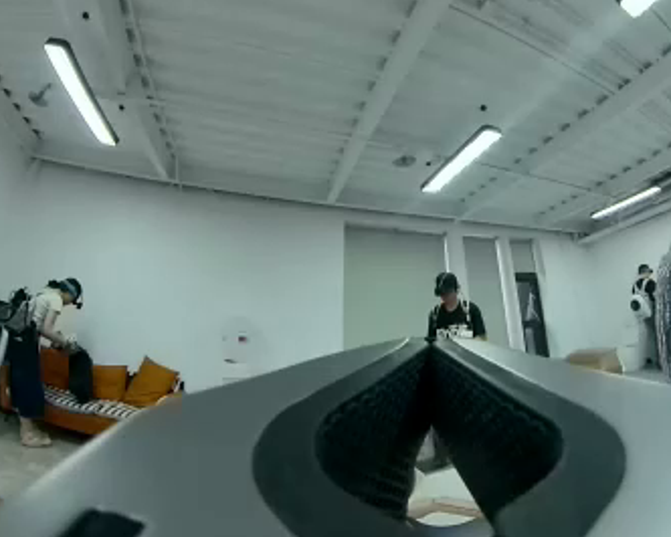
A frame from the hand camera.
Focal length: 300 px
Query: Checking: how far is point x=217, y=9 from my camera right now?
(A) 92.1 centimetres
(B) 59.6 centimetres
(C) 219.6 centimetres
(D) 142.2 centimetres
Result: (D)
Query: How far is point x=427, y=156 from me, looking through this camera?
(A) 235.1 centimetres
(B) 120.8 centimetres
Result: (A)
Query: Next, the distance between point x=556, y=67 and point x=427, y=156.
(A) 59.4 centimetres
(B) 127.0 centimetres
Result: (B)
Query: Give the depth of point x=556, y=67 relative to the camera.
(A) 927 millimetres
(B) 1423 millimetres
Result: (B)
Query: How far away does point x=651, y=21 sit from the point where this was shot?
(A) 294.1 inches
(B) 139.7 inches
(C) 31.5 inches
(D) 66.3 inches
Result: (C)
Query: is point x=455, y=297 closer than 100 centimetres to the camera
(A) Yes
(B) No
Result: (B)
